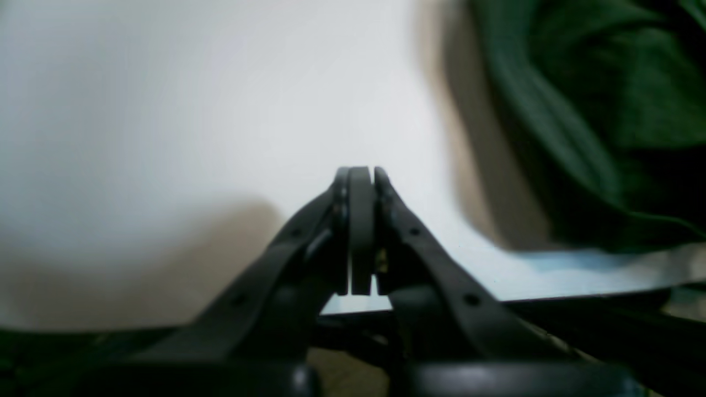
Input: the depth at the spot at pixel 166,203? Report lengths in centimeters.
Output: 15.8
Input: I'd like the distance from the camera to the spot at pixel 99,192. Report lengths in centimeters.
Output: 15.9
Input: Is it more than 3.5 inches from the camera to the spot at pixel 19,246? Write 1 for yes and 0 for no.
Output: 1
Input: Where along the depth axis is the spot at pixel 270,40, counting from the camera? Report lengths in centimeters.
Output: 16.8
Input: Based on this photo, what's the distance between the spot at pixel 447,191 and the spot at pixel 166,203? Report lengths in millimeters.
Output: 148
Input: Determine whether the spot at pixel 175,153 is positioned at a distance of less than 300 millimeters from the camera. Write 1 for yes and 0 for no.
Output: 1
